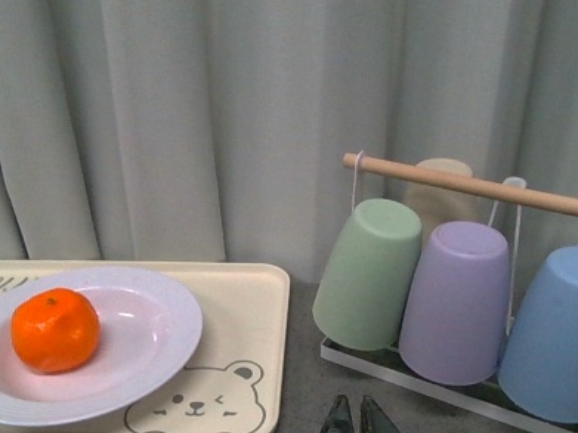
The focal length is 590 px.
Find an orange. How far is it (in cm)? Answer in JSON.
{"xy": [55, 327], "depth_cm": 50.1}
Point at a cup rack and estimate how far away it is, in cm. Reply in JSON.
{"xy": [482, 398], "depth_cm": 48.5}
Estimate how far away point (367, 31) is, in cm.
53.6
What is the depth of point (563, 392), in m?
0.40
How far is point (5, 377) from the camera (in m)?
0.50
